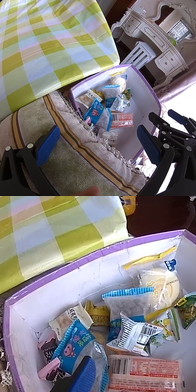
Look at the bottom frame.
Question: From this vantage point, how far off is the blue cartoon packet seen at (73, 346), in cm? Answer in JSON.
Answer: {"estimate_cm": 26.7}

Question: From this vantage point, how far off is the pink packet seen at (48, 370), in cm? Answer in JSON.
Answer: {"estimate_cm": 26.0}

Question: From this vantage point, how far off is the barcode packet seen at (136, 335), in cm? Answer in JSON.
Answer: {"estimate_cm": 24.8}

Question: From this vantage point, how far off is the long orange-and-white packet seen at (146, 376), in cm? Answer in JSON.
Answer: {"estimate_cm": 24.1}

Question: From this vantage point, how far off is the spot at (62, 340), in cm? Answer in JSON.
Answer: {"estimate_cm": 28.2}

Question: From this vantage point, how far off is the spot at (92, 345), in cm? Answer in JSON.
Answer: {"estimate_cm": 26.3}

